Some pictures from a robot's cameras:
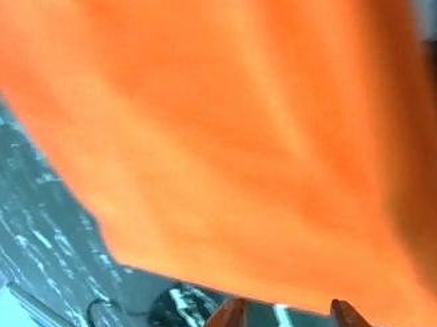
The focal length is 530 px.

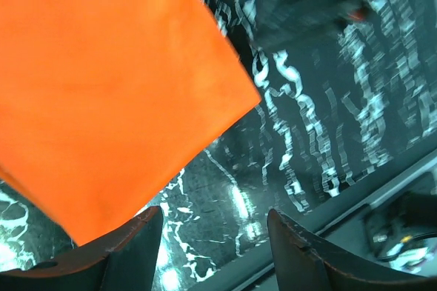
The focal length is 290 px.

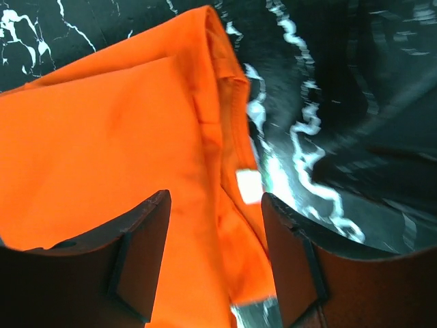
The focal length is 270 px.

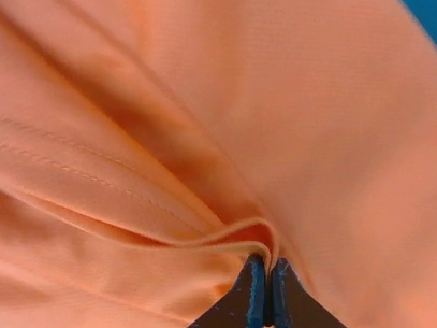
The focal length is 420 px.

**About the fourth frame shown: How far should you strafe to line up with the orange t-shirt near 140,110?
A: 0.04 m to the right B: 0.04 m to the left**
B

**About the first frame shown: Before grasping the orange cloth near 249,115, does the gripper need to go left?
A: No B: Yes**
B

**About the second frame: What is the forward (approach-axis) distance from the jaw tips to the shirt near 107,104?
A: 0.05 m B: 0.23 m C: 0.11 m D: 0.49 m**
C

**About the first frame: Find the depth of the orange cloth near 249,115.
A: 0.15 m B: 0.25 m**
A

